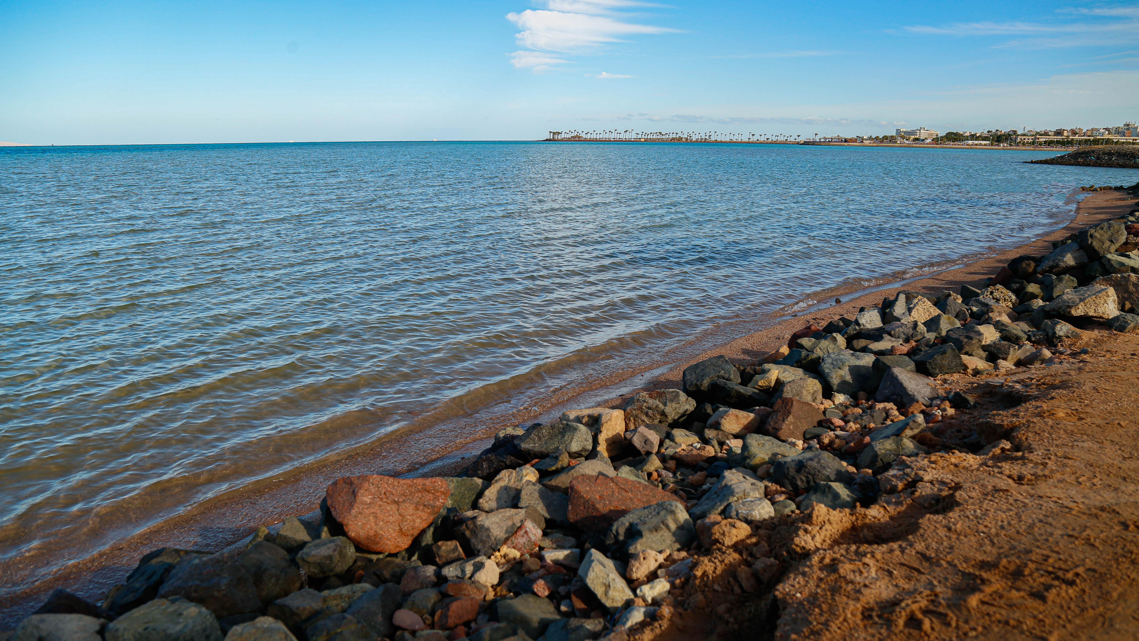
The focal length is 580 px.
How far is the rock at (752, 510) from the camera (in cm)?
405.5
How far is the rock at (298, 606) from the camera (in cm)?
380.3
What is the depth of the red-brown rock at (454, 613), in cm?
374.4
